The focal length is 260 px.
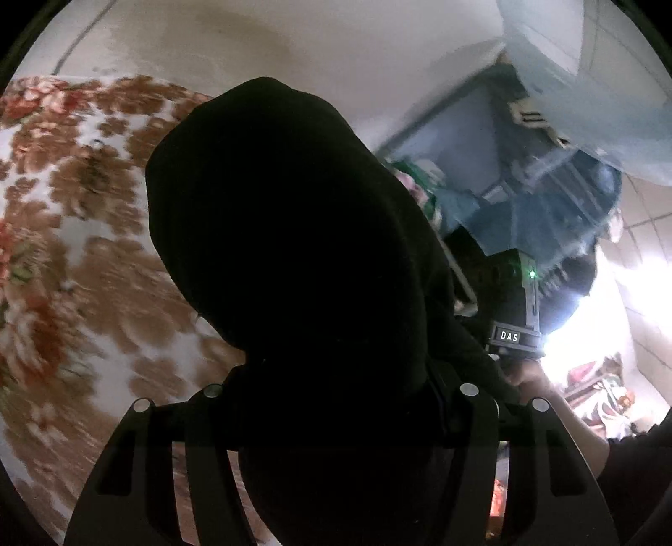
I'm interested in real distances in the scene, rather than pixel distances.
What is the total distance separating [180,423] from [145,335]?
0.296m

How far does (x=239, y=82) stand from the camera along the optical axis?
57.8 centimetres

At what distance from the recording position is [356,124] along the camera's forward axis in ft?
3.204

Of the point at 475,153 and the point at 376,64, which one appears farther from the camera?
the point at 475,153

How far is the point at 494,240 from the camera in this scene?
93.4 cm

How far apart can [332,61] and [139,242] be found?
794mm

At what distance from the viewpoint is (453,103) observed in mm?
971

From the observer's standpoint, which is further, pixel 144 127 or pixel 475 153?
pixel 475 153

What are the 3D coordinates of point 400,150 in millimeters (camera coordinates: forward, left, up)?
(1203, -310, 658)

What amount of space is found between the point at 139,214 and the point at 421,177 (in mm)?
1239

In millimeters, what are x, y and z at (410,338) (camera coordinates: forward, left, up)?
(83, -24, -21)

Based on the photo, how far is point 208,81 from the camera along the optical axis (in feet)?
1.697

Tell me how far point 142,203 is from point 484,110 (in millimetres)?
1614

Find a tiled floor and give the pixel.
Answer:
(642,269)

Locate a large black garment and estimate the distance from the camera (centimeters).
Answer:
[290,234], 8.6 centimeters

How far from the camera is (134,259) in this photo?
303 mm

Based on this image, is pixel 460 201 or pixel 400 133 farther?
pixel 460 201

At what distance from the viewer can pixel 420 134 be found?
1.139 meters

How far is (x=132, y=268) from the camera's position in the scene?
0.294 metres
